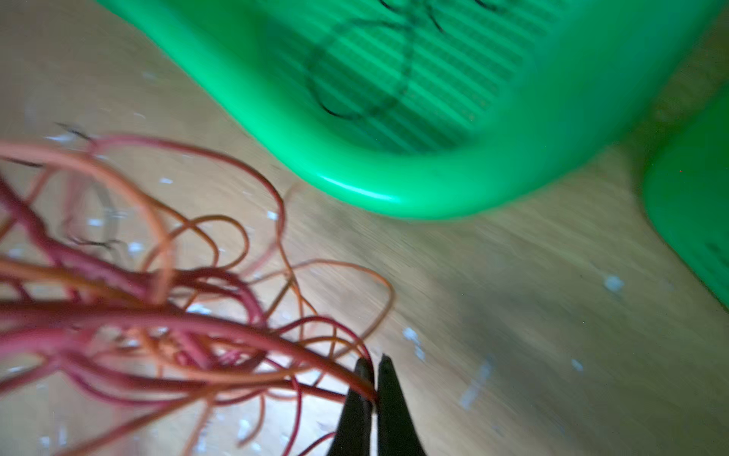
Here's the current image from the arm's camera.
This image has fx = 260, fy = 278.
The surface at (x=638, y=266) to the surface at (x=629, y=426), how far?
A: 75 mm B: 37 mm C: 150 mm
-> A
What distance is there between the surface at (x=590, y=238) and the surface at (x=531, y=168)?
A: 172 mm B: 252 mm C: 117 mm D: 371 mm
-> C
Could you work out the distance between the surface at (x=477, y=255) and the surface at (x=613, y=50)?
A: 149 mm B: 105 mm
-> B
